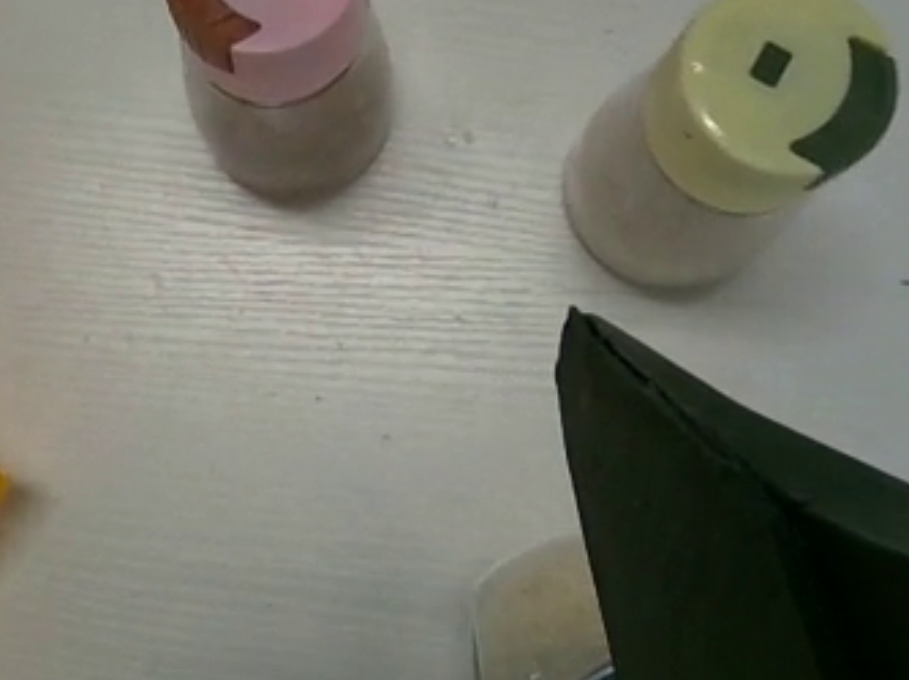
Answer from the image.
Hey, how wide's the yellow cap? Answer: approximately 5.5 cm
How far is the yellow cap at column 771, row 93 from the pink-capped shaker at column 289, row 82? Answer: approximately 10.8 cm
